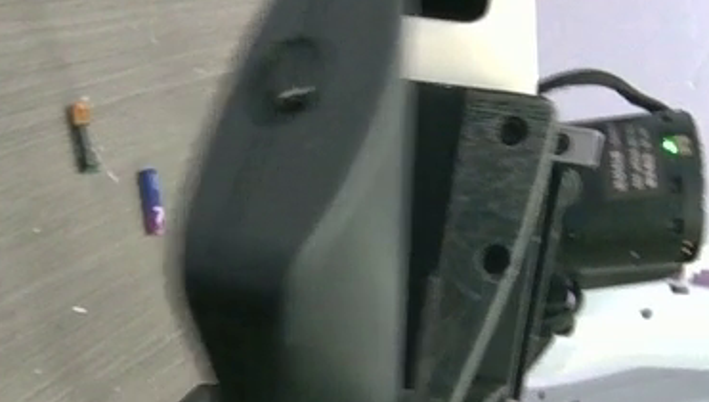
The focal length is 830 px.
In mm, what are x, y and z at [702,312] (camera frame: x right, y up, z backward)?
(152, -49, -363)

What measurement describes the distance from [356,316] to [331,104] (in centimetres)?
2.3

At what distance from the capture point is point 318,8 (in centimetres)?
8.9

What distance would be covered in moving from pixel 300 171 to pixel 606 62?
0.758 m

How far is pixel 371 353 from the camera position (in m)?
0.098

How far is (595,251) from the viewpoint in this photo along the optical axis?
289 millimetres

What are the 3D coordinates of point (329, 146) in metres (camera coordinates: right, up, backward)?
(-0.002, 0.005, -0.079)

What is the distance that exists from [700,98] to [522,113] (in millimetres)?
632

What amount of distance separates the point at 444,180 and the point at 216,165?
0.138 m

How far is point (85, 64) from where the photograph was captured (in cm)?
52.9

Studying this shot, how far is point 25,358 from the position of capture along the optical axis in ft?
1.383

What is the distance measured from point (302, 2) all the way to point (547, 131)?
124 millimetres

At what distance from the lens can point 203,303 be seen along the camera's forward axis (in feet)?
0.245

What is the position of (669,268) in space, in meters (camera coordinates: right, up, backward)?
(0.111, -0.024, -0.293)

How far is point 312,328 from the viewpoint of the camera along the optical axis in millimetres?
79

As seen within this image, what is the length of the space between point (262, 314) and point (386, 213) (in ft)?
0.066

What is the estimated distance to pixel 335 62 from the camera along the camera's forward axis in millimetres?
85

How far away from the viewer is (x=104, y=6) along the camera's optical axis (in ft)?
1.839
